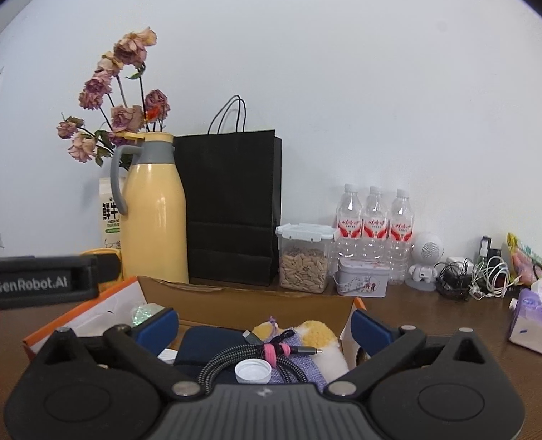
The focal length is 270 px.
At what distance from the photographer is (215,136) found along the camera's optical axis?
56.4 centimetres

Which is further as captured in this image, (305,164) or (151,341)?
(305,164)

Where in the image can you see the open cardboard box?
[251,304]

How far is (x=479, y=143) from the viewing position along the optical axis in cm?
53.9

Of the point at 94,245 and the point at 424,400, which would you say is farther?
the point at 94,245

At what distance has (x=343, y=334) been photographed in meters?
0.329

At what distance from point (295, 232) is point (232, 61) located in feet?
1.638

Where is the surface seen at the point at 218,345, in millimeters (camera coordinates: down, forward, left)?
(117, 228, 50)

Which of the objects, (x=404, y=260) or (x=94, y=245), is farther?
(x=94, y=245)

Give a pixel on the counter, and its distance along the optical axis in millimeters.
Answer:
(444,311), 423 millimeters

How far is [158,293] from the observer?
0.365 meters

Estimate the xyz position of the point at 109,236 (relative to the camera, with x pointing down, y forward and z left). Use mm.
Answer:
(31, 550, 383)

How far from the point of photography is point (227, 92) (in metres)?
0.646

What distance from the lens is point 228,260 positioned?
571 millimetres

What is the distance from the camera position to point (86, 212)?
77.4 cm

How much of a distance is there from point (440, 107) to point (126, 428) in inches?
30.75

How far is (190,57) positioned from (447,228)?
848 millimetres

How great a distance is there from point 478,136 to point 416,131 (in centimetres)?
20.2

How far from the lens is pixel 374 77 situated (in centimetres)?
57.6
